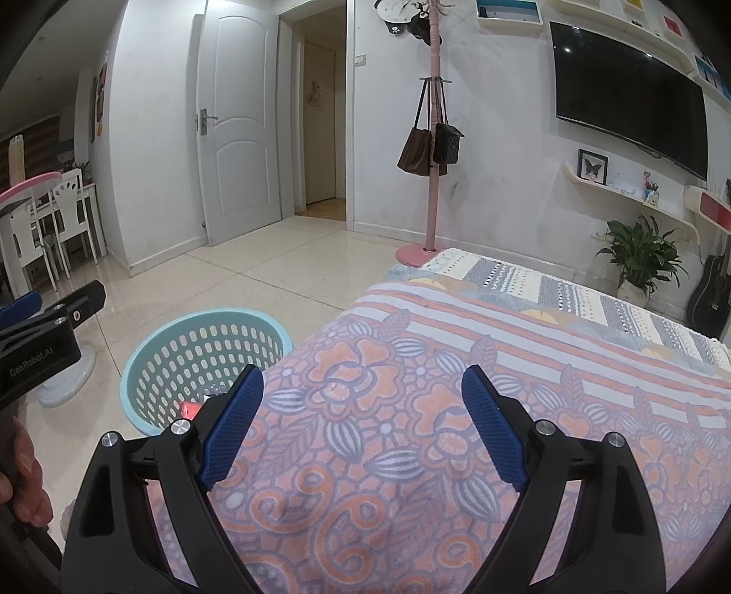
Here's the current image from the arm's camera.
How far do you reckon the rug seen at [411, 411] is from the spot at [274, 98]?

Just about 2.564 metres.

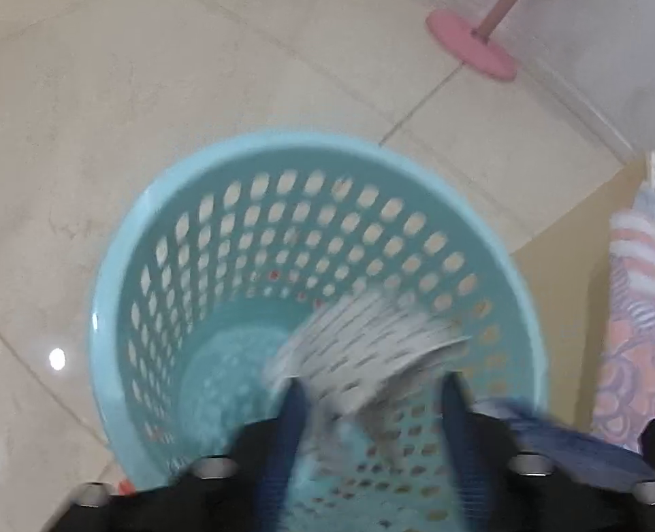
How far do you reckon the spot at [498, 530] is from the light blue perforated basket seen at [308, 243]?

Just about 0.307 metres.

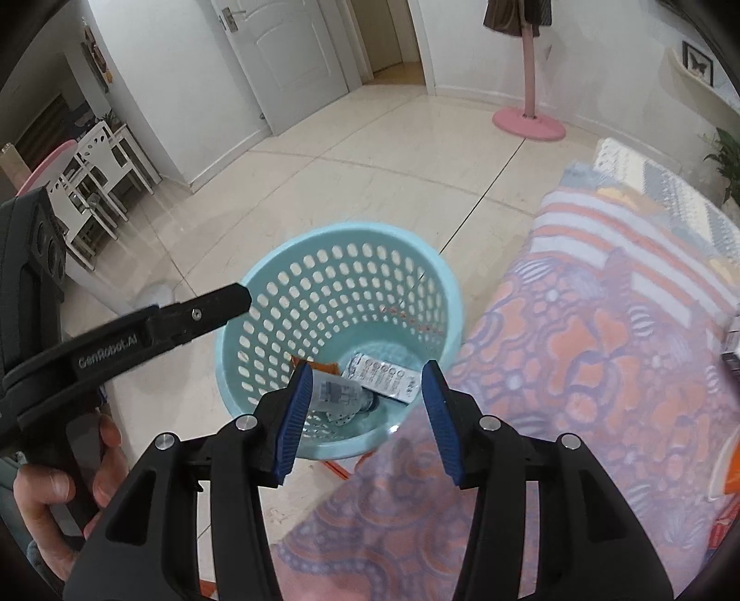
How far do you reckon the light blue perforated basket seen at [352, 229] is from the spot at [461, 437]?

Just about 0.303 metres.

